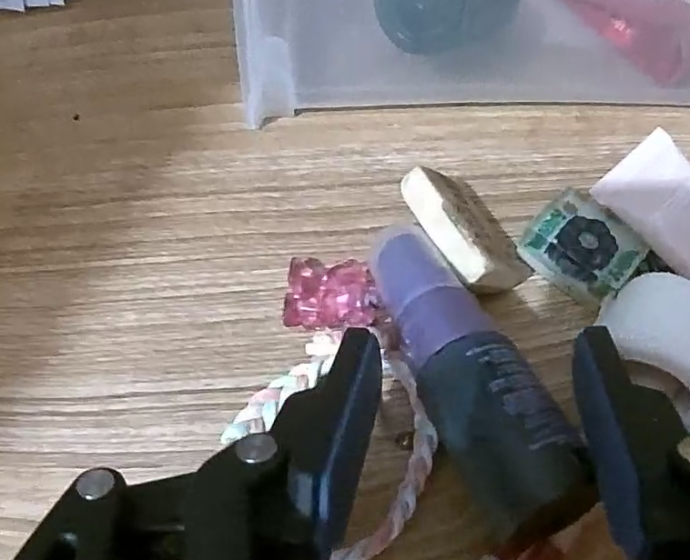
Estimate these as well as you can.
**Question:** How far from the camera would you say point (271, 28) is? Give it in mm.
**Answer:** 164

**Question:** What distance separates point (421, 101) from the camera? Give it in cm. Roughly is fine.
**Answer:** 20

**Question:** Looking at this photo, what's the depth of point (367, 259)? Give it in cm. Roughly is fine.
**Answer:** 17

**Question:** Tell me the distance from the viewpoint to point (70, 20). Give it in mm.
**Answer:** 238

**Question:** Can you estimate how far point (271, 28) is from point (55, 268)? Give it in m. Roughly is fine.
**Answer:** 0.10

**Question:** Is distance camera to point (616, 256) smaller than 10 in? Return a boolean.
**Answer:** True

